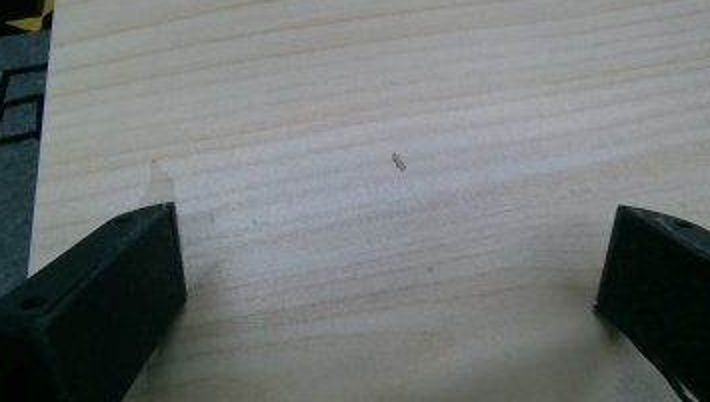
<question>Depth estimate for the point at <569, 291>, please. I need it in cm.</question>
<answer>About 9.8 centimetres.</answer>
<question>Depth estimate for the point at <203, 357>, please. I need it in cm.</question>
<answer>About 9.3 centimetres.</answer>
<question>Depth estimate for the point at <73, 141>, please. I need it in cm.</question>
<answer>About 11.8 centimetres.</answer>
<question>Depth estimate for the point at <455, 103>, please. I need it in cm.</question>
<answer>About 12.2 centimetres.</answer>
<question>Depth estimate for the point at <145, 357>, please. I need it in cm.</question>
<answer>About 7.6 centimetres.</answer>
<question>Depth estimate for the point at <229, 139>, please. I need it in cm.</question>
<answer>About 11.7 centimetres.</answer>
